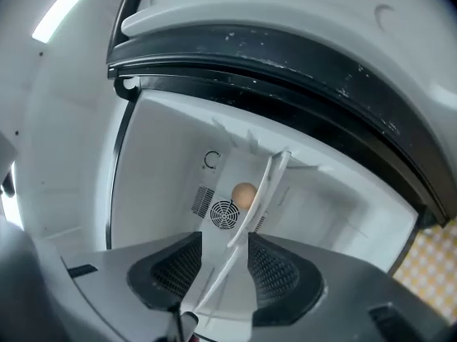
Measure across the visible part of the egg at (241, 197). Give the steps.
Real span: about 3.9 cm
Edges: (237, 207), (248, 183)
Span in pixels = sqrt((248 - 237)^2 + (207 - 183)^2) = 26 px
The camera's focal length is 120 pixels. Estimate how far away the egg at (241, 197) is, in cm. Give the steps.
Distance from the camera = focal length * real span / span in pixels = 120 * 3.9 / 26 = 18.0 cm
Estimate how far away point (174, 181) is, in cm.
28.9
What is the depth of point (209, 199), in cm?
34.0
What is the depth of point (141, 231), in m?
0.24
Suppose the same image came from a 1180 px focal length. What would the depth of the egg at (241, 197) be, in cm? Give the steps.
Distance from the camera = focal length * real span / span in pixels = 1180 * 3.9 / 26 = 177.0 cm
